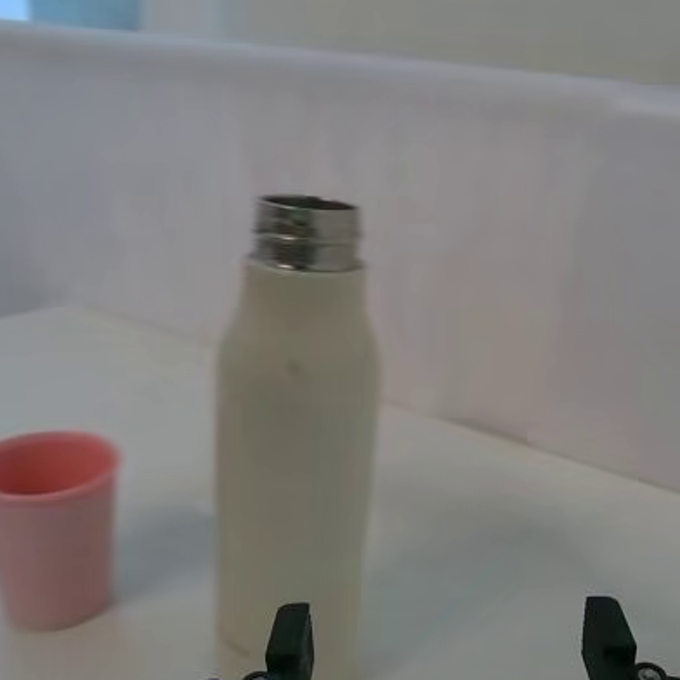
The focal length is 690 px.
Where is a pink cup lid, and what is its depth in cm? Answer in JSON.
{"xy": [44, 523], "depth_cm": 31.0}
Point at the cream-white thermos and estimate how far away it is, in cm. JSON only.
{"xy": [297, 451], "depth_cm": 25.9}
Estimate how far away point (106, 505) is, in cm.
33.5
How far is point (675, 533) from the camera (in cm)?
50.0
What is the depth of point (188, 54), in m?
0.618
